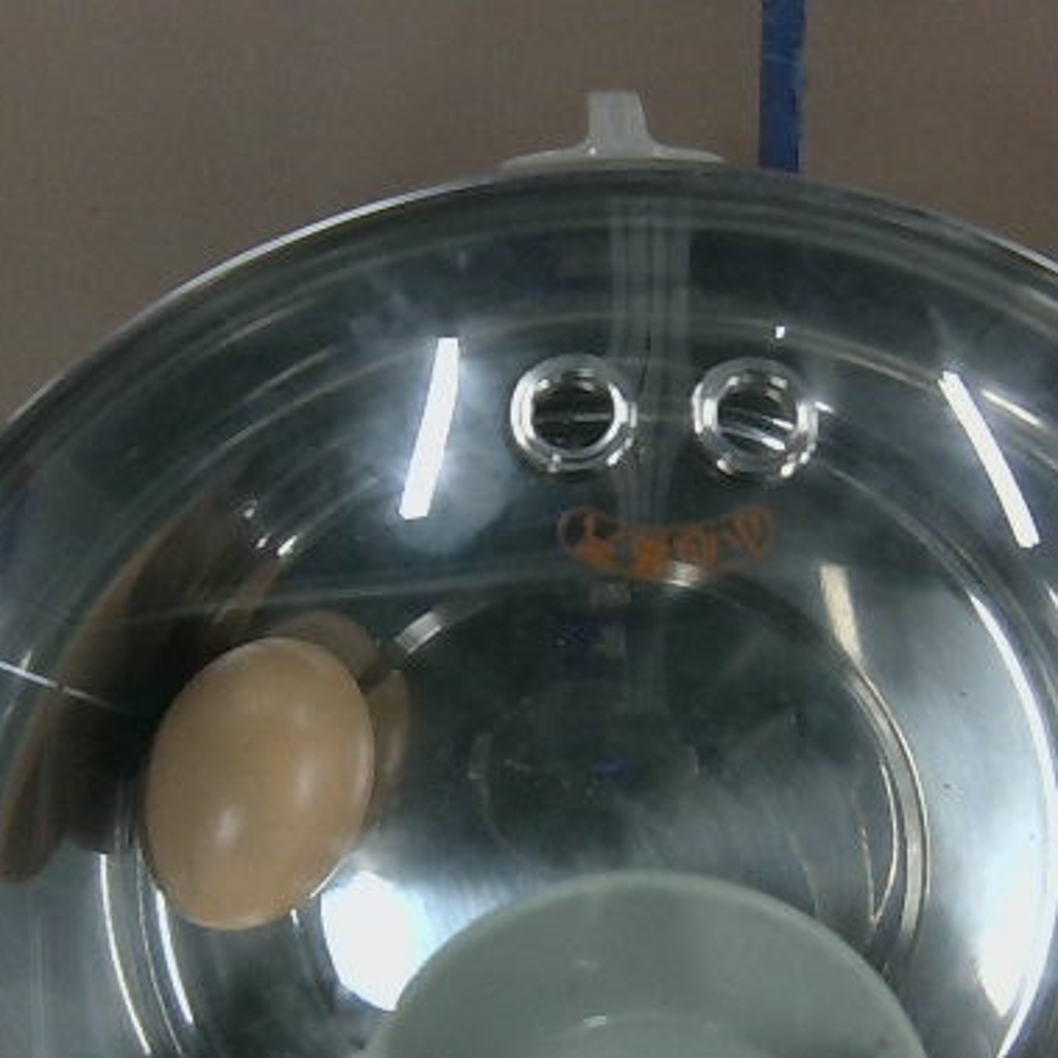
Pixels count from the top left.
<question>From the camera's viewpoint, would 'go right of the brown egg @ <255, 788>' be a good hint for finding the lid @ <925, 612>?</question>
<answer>yes</answer>
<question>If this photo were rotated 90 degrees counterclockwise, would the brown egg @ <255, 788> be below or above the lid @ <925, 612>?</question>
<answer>below</answer>
